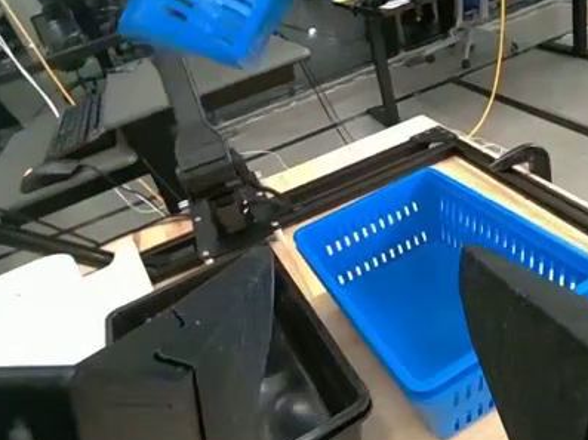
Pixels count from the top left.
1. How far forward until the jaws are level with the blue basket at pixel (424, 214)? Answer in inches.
Roughly 9 inches.
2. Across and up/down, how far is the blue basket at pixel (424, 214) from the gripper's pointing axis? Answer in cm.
6 centimetres to the right / 9 centimetres down.
